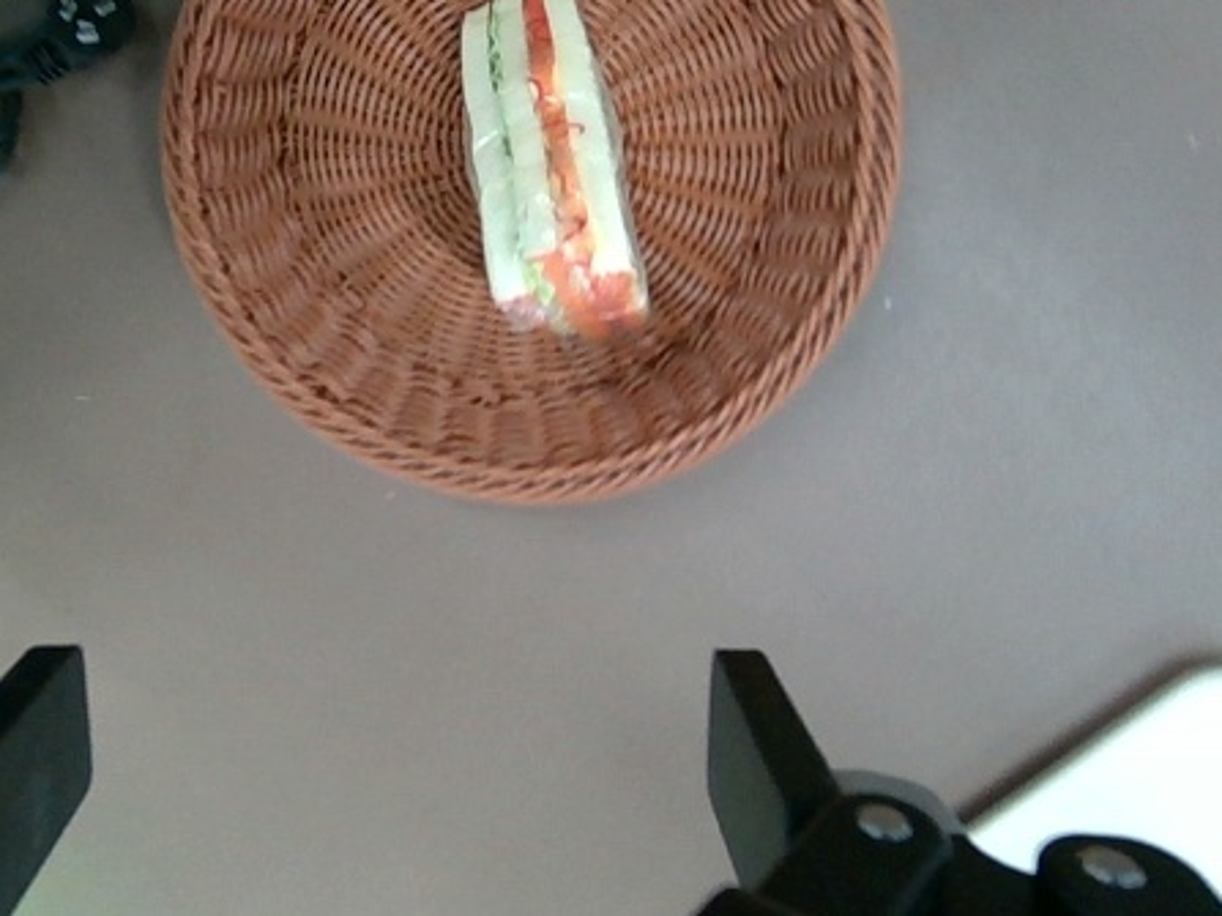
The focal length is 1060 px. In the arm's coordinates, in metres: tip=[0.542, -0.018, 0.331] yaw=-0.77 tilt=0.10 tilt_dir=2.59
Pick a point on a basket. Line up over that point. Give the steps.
Basket: at (343, 146)
Going straight down, the gripper lands at: (528, 301)
Error right in the image ~ -0.080 m
Error up in the image ~ 0.071 m
Image right, in the arm's axes = (cos(yaw), sin(yaw)) = (cos(-0.77), sin(-0.77)) = (0.718, -0.696)
Image up, in the arm's axes = (-sin(yaw), cos(yaw)) = (0.696, 0.718)
Move = error right * image right + error up * image up = -0.080 * (0.718, -0.696) + 0.071 * (0.696, 0.718) = (-0.008, 0.107) m
Goal = tip + move = (0.542, -0.018) + (-0.008, 0.107) = (0.534, 0.089) m
Distance to move = sqrt((-0.008)**2 + 0.107**2) = 0.107 m
Lined up before the move (within 0.02 m)? 0.107 >= 0.02, so no
